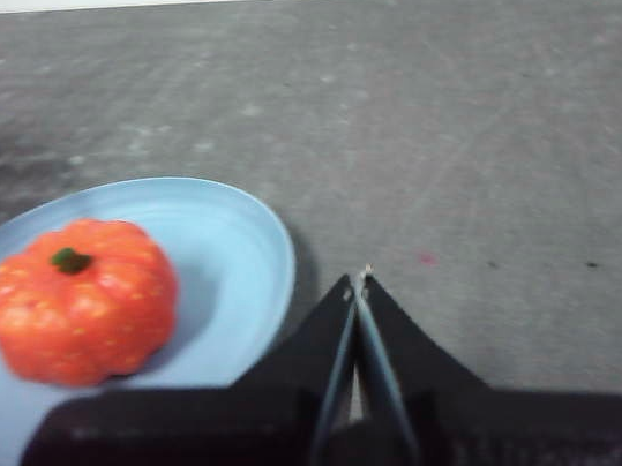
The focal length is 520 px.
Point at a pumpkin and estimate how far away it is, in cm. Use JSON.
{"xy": [82, 299], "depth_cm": 22.1}
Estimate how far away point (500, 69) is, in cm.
49.2
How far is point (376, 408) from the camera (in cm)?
9.6
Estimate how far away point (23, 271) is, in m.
0.230
